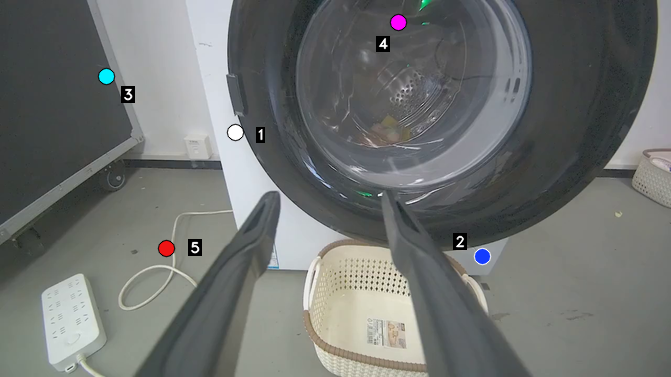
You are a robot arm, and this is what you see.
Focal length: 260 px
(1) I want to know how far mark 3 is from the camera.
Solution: 88cm
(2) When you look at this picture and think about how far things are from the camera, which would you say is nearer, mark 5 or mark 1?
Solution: mark 1
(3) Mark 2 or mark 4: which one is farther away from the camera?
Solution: mark 2
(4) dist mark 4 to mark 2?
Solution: 53cm
